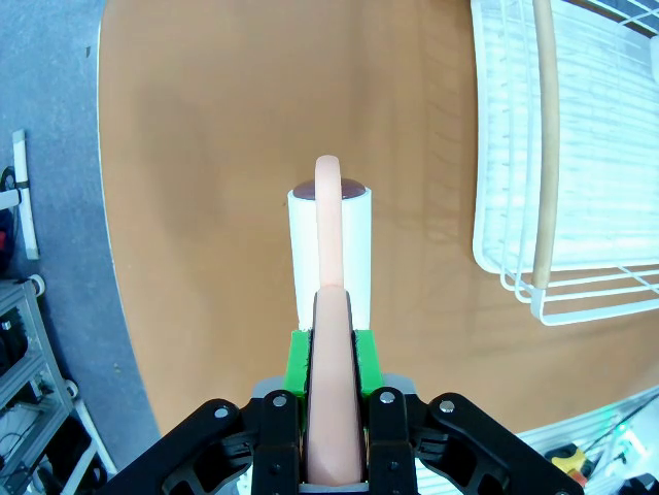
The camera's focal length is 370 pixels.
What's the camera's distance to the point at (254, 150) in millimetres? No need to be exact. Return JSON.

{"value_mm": 337}

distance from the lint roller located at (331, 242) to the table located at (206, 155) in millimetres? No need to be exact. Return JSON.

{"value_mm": 224}

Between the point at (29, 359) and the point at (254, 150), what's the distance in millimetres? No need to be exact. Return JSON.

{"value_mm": 1447}

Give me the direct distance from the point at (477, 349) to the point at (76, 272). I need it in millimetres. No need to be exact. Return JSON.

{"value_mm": 1370}

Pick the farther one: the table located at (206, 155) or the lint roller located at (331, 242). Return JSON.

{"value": "table"}

